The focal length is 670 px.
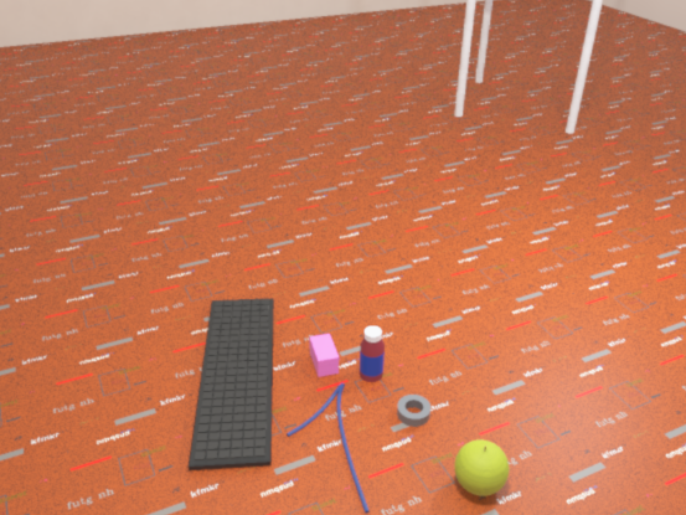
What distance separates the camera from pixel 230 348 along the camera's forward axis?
1.294 metres

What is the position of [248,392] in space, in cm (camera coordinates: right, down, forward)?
(-16.7, 24.0, 119.3)

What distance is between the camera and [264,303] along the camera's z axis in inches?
55.52

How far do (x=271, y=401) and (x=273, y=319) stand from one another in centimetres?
23.8

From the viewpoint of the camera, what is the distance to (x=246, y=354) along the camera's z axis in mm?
1281

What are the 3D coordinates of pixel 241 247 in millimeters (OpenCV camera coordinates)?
(-244, -24, 1620)

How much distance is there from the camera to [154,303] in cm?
143.4

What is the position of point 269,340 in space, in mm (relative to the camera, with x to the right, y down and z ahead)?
(-143, 162, 1316)

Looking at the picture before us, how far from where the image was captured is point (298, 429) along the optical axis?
1.138m

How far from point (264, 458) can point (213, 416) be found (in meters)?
0.129

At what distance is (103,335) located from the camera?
1345 mm

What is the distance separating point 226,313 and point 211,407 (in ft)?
0.851

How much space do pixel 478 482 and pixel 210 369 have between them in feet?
1.732

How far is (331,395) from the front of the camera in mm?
1205

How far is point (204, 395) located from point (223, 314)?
8.98 inches

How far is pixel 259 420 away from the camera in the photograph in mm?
1140

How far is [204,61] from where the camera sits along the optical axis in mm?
2797

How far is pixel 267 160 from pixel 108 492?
46.71 inches
